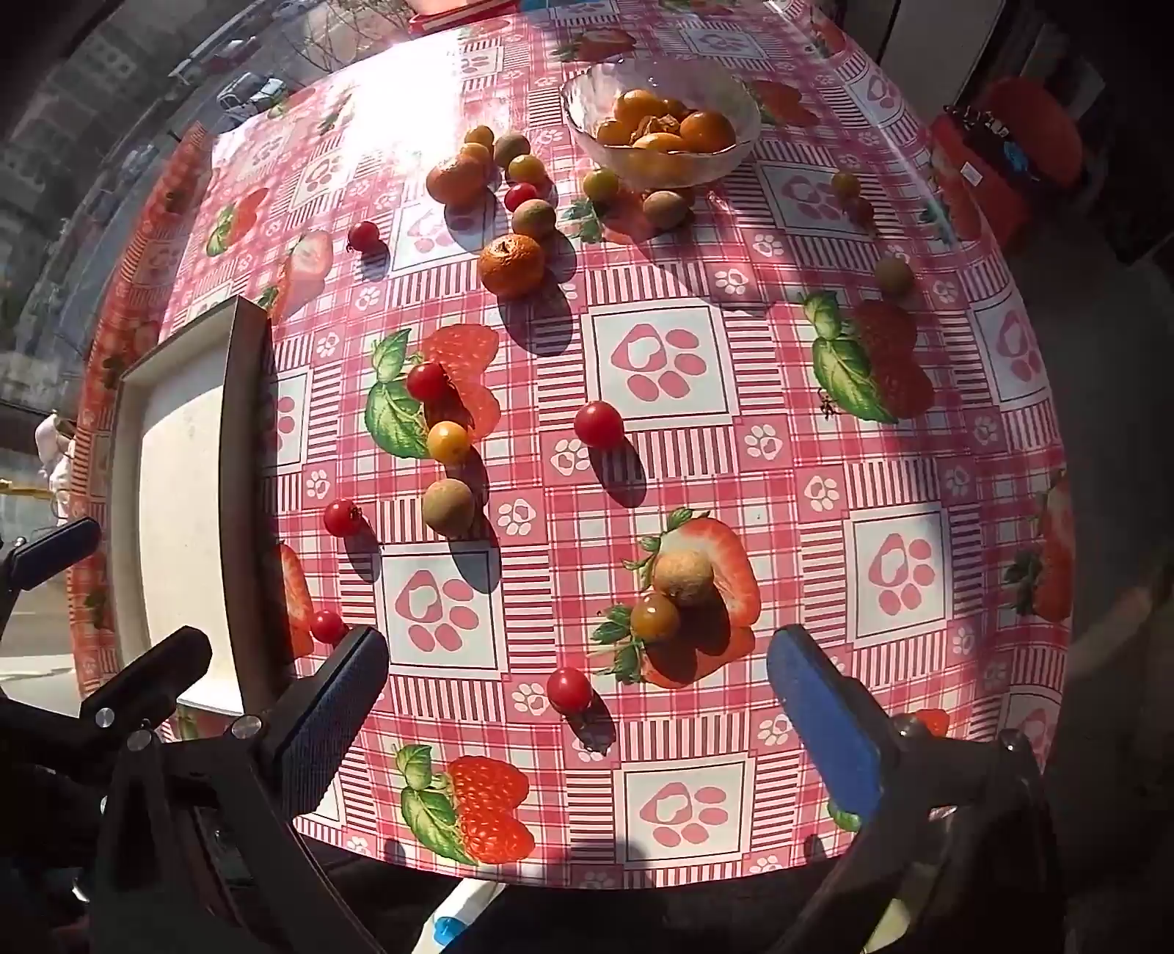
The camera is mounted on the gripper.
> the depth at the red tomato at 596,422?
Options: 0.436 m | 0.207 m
0.207 m
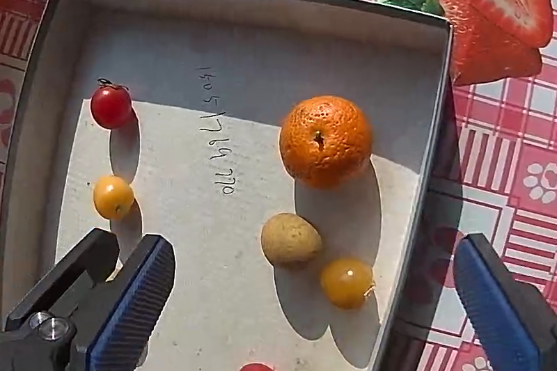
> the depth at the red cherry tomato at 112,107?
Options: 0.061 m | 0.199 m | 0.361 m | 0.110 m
0.199 m
